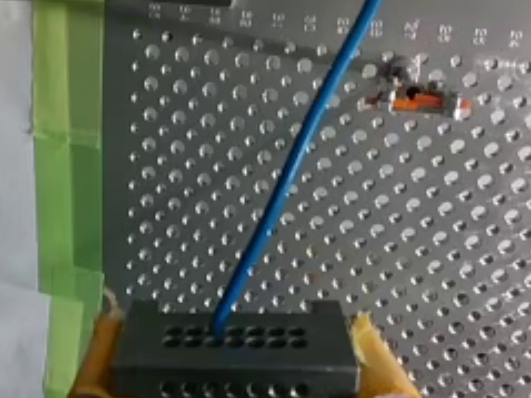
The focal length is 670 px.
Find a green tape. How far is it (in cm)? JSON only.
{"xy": [67, 14], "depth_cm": 44.1}
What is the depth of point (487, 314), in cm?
44.6
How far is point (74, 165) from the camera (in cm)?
47.3
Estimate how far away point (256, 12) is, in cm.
41.7
